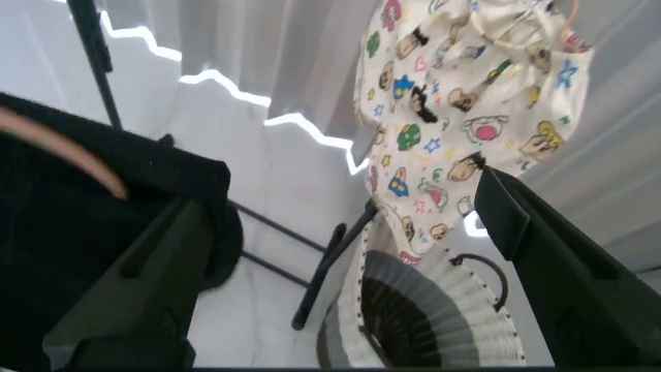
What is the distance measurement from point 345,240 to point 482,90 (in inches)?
23.24

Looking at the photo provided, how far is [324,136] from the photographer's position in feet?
4.789

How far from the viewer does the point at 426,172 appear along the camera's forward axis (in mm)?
505

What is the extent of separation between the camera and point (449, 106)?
1.527 feet

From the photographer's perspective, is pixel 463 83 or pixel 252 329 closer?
pixel 463 83

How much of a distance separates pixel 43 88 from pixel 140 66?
340mm

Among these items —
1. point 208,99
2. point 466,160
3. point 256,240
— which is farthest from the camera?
point 208,99

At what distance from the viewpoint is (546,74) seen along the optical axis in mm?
333

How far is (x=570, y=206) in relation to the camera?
51.30 inches

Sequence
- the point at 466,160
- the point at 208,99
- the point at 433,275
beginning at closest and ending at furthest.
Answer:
the point at 466,160, the point at 433,275, the point at 208,99

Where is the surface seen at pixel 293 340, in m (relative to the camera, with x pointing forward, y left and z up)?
(1.015, 0.106, -0.472)

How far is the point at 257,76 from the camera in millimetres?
1397

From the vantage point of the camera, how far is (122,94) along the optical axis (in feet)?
4.195

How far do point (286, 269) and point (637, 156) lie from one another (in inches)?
47.66

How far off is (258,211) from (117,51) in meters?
0.919

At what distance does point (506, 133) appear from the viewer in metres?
0.394

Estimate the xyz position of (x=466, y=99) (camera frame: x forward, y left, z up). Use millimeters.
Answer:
(436, -180, 112)

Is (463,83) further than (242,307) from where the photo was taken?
No

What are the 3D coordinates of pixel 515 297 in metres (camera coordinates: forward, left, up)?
(1.339, -0.757, -0.451)

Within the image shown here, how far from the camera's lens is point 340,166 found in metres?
1.407

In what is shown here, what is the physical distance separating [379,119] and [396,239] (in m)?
0.226

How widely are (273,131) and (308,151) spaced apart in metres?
0.168
